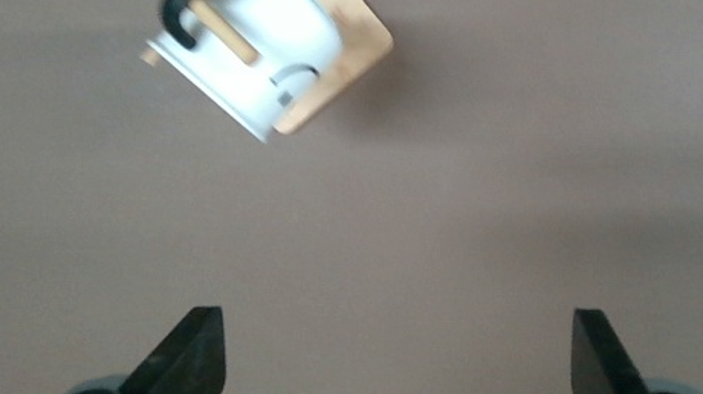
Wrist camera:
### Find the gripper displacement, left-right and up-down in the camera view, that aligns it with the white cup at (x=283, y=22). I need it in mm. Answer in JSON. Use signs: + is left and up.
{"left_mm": 82, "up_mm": 102}

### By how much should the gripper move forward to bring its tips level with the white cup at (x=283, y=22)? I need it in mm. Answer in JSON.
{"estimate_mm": 204}

